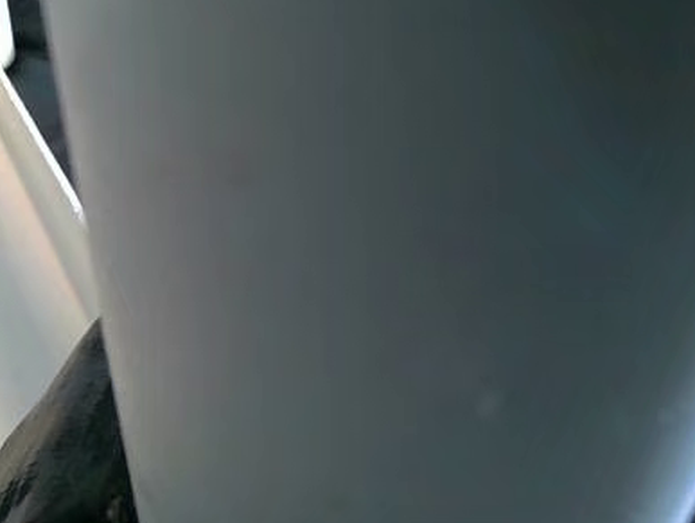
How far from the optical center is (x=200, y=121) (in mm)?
46

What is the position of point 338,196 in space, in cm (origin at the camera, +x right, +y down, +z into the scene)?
(-0.1, -0.4, 4.6)

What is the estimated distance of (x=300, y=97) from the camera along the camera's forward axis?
4.3 cm

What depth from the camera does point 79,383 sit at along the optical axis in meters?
0.07

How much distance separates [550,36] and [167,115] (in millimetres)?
24

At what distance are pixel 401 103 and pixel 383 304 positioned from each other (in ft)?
0.04

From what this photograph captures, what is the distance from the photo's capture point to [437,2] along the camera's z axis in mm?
40

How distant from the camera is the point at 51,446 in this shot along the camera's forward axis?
0.204 ft

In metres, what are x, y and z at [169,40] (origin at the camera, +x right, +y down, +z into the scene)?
(-0.011, -0.014, 0.044)

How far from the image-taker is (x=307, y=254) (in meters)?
0.05

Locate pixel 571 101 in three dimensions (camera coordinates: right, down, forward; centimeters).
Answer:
(1.3, -0.9, 4.3)

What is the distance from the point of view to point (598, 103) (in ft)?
0.14

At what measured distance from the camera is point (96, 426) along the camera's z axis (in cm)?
6.3

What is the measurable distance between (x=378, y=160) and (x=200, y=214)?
0.043 ft

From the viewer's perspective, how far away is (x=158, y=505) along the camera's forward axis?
0.06m
